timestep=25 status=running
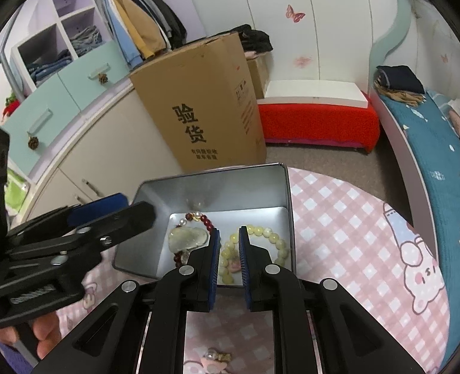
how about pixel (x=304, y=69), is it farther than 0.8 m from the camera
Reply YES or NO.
YES
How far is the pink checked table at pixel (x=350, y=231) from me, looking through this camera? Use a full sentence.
The pink checked table at pixel (x=350, y=231) sits 0.154 m from the camera.
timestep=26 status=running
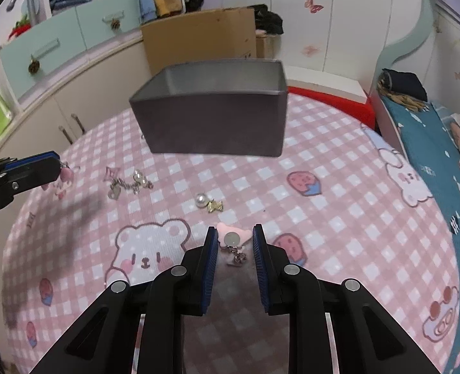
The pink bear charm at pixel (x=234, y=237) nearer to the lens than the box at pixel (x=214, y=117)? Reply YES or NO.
YES
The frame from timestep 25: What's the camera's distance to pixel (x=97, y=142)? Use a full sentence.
The depth of pixel (x=97, y=142) is 0.604 m.
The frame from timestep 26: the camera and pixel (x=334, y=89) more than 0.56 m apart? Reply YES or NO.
YES
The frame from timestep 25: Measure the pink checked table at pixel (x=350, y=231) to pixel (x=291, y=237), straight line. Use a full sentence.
distance from the pink checked table at pixel (x=350, y=231) to pixel (x=291, y=237) is roughly 0.097 m
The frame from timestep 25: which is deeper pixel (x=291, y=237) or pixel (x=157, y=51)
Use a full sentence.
Between pixel (x=291, y=237) and pixel (x=157, y=51), the greater distance from the camera belongs to pixel (x=157, y=51).
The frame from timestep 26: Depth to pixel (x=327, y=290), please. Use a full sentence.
Seen from the camera, pixel (x=327, y=290) lies at a depth of 0.068 m.
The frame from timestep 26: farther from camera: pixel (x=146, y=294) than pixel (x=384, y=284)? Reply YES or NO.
NO
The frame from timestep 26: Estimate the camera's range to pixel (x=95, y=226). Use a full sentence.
Seen from the camera, pixel (x=95, y=226) lies at a depth of 0.156 m.
